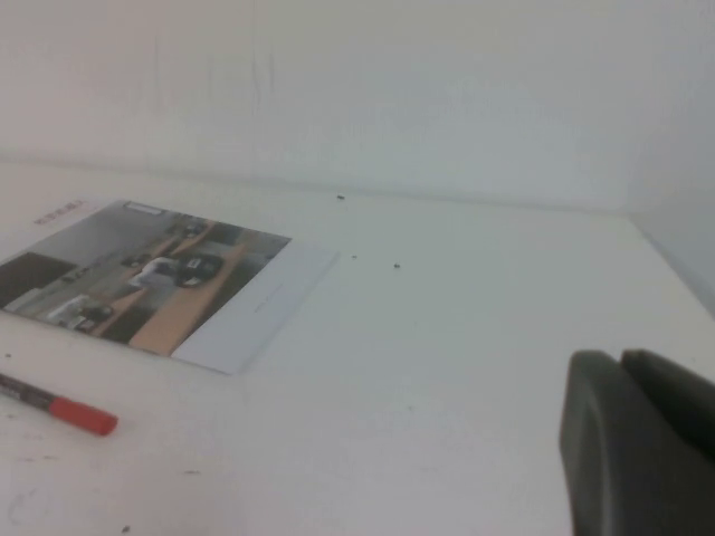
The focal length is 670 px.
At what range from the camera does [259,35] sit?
0.708 metres

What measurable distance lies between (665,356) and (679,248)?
0.307 m

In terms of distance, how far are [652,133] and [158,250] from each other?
523mm

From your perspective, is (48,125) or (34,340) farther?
(48,125)

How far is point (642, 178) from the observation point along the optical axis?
75.1 centimetres

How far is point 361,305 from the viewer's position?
0.555 m

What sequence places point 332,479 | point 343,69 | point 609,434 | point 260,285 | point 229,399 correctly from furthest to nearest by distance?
point 343,69, point 260,285, point 229,399, point 332,479, point 609,434

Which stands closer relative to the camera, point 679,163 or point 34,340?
point 34,340

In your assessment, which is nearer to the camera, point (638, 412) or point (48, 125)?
point (638, 412)

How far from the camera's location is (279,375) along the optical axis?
460mm

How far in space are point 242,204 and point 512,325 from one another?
12.82 inches

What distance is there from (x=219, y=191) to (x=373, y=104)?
0.645ft

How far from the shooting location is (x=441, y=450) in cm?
40.7

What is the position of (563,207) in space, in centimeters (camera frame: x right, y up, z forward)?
(24.6, 7.9, 77.6)

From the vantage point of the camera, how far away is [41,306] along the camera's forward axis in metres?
0.509

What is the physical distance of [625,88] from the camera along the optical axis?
2.294ft

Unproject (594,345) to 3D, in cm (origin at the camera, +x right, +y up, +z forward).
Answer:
(19.3, -5.5, 53.2)

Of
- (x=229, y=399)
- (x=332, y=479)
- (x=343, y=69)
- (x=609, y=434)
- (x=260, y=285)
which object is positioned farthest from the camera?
(x=343, y=69)

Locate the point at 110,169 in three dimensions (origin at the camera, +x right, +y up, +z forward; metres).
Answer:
(-0.276, 0.124, 0.787)

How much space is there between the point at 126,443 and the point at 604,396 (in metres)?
0.347

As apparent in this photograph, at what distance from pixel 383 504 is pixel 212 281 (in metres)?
0.270

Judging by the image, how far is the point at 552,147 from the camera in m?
0.740

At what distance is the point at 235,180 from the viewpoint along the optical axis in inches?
31.08
